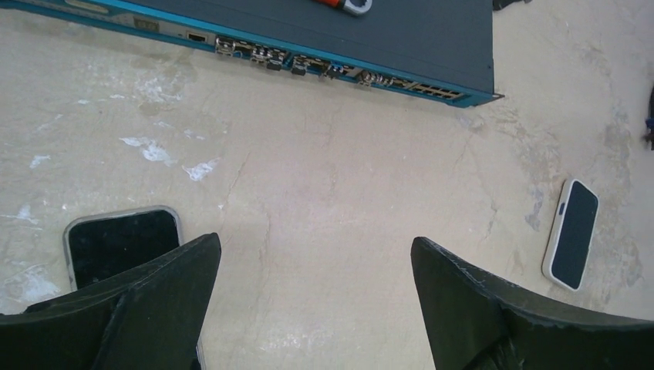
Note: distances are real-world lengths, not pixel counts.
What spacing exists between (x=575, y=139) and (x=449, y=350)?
535 millimetres

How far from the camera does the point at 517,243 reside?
433mm

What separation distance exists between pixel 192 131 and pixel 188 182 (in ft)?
0.14

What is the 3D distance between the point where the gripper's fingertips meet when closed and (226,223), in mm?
160

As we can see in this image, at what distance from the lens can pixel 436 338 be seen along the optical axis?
114 millimetres

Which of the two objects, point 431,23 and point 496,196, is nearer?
point 431,23

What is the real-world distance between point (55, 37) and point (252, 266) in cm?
23.0

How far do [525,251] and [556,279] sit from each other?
6.3 centimetres

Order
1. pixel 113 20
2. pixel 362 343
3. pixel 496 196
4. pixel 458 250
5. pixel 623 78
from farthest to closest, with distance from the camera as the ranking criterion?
pixel 623 78 → pixel 496 196 → pixel 458 250 → pixel 362 343 → pixel 113 20

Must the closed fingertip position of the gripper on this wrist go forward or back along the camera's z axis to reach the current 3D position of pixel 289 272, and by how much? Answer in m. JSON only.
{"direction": "forward", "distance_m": 0.157}

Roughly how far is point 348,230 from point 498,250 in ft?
0.71

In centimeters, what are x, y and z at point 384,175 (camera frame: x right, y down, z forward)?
(5.6, -1.3, 35.4)

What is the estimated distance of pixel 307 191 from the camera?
0.32 m

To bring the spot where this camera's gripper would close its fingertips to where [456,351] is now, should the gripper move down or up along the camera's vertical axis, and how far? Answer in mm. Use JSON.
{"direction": "down", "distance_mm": 23}

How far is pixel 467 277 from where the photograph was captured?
3.72 inches

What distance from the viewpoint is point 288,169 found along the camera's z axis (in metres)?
0.31

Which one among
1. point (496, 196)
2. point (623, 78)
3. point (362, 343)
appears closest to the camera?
point (362, 343)

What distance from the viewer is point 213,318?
27.6 centimetres

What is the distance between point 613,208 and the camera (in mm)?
531

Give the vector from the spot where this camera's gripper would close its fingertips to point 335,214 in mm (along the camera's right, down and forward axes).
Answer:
(11, 2, 179)

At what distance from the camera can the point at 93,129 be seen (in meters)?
0.25

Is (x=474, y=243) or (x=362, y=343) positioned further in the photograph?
(x=474, y=243)

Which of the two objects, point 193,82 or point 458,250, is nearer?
point 193,82

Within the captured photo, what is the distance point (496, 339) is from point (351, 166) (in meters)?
0.27

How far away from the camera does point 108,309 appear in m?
0.07

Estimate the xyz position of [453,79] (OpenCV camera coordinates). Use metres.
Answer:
(0.127, -0.114, 0.345)

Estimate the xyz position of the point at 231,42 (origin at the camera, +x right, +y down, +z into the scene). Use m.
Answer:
(-0.080, -0.116, 0.263)
